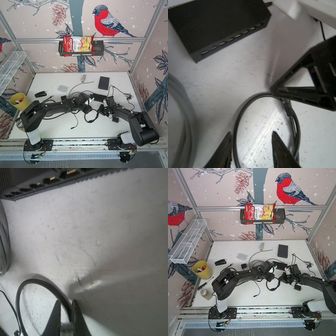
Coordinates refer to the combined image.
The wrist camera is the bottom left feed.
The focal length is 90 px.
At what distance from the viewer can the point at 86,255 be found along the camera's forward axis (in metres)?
0.078

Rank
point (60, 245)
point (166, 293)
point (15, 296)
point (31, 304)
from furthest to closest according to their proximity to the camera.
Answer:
point (15, 296) > point (31, 304) > point (60, 245) > point (166, 293)

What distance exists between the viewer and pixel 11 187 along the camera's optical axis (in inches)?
2.42

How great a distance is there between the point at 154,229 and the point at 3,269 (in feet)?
0.663

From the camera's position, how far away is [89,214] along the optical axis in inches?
2.67

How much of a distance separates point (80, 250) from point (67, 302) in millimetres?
61

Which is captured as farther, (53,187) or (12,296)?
(12,296)

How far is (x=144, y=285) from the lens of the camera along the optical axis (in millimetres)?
66

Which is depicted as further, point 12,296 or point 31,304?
point 12,296

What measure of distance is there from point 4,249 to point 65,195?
0.126 m

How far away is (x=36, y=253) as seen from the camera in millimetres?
105

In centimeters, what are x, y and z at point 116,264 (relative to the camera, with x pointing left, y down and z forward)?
(-2.1, 0.8, 7.0)

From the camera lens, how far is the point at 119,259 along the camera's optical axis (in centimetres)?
6.8

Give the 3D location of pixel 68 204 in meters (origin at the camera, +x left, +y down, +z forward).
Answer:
(0.012, -0.034, 0.072)

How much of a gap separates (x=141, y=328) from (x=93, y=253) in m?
0.058

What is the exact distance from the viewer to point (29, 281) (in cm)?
12.3

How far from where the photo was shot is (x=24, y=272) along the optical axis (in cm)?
13.2
